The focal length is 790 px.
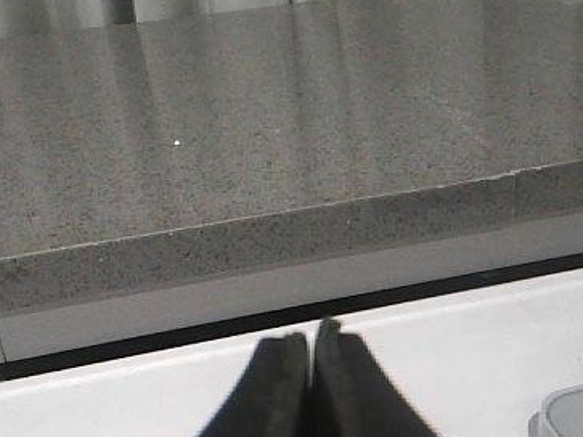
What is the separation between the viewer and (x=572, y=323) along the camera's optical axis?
1.821 ft

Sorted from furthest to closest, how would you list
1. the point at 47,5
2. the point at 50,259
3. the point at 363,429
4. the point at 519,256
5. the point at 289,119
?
1. the point at 47,5
2. the point at 289,119
3. the point at 519,256
4. the point at 50,259
5. the point at 363,429

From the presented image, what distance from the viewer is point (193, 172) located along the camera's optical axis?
60.7cm

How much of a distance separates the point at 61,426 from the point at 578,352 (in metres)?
0.341

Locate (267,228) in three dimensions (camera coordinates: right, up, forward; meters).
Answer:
(-0.016, -0.007, 0.538)

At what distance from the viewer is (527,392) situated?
497mm

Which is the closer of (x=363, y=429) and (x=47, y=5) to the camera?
(x=363, y=429)

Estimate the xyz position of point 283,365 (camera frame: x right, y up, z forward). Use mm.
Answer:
(-1, -20, 109)

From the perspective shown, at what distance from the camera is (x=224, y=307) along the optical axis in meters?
0.574

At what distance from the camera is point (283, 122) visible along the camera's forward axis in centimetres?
68.6

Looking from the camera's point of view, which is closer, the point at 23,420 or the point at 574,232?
the point at 23,420

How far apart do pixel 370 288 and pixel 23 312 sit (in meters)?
0.247

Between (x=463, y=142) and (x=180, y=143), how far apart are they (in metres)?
0.232

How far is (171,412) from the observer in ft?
1.682

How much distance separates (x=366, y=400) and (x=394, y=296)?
1.682 ft

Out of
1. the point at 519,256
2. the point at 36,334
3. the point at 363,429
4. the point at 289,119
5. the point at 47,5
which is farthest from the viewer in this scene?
the point at 47,5

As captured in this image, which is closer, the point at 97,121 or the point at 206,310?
the point at 206,310

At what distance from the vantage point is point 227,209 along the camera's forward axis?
544 mm

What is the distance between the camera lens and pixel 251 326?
589 mm

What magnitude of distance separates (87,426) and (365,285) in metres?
0.219

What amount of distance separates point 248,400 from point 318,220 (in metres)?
0.447

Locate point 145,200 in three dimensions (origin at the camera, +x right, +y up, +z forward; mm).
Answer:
(-105, 13, 571)

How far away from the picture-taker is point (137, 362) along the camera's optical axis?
0.560 meters
